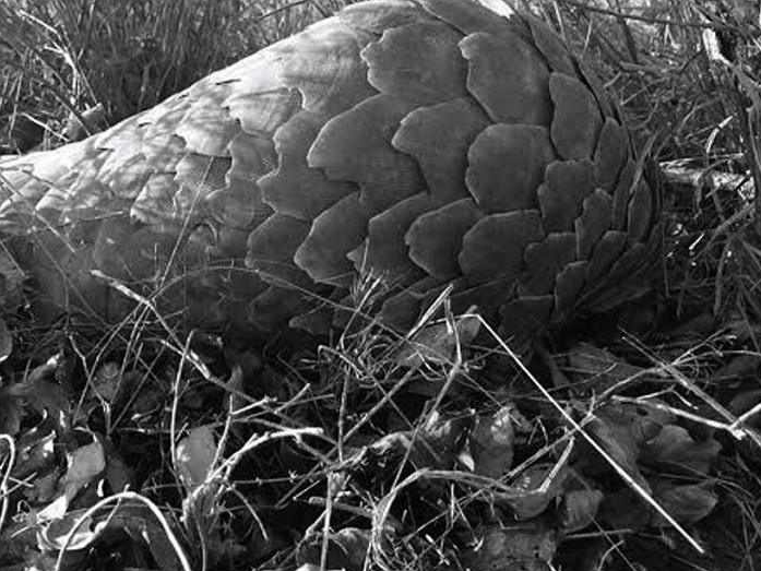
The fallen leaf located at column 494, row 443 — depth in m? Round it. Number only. 1.02
